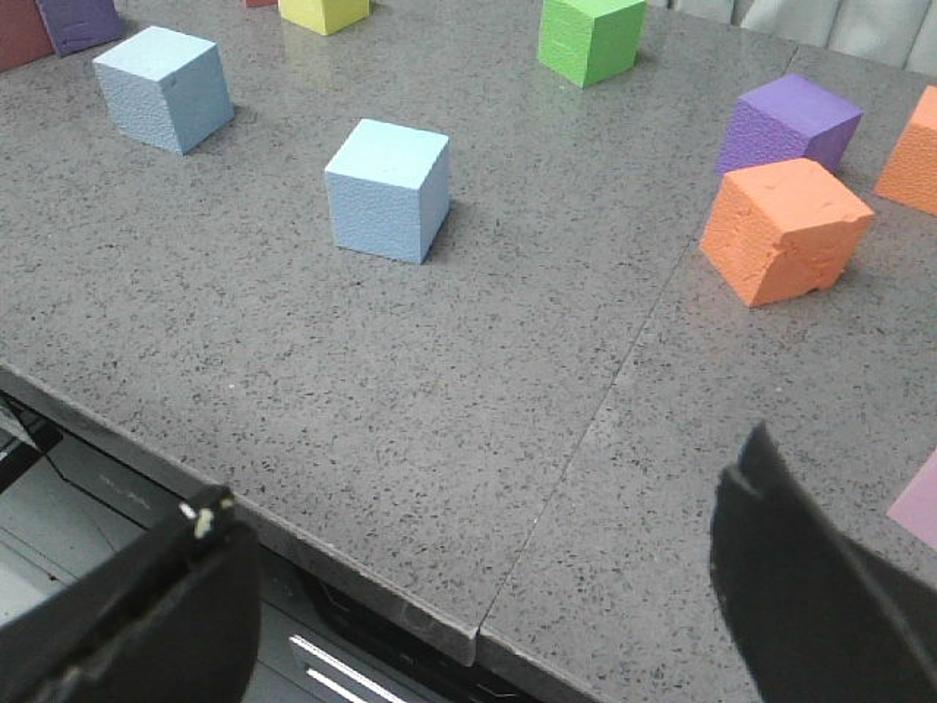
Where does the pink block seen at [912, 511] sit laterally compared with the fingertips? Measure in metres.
right: 0.205 m
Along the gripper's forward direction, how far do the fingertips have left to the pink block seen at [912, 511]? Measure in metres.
0.193 m
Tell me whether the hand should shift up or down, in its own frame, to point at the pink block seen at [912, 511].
down
